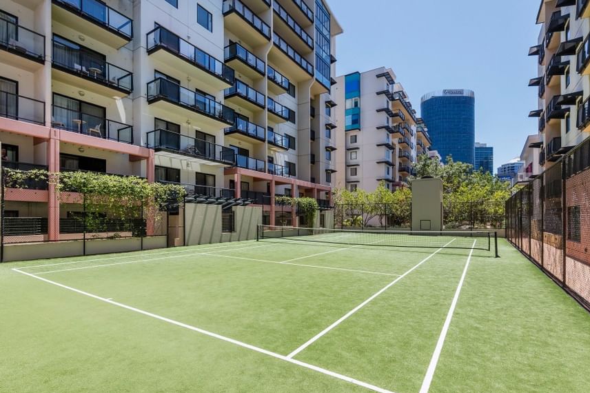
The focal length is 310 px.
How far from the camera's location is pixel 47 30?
16631 millimetres

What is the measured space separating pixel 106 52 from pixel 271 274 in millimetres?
19861

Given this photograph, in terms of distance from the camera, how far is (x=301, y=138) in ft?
134

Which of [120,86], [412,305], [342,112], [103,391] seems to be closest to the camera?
[103,391]

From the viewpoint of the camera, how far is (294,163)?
40.5 m

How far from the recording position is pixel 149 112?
2209 centimetres

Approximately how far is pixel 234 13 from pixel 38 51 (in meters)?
16.7

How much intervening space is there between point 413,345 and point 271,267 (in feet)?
24.9

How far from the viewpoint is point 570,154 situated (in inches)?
317

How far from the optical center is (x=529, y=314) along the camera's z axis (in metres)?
6.28

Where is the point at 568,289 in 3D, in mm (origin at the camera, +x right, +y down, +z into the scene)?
(7115, 2429, 8084)

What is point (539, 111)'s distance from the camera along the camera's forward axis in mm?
38785

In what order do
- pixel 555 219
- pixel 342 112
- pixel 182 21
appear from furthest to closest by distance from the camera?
pixel 342 112 > pixel 182 21 > pixel 555 219

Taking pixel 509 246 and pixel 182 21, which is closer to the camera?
pixel 509 246

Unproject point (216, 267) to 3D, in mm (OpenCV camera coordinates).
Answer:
(-3009, 2714, 11973)

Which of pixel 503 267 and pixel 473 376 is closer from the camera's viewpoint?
pixel 473 376

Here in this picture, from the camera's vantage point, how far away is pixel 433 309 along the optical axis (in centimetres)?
646

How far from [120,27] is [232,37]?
13.0 meters

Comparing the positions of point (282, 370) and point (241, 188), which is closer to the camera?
point (282, 370)

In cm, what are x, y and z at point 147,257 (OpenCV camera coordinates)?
(-698, 288, 1471)

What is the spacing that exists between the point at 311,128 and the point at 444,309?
128 ft

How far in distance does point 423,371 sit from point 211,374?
8.68 feet

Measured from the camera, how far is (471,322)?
573 centimetres
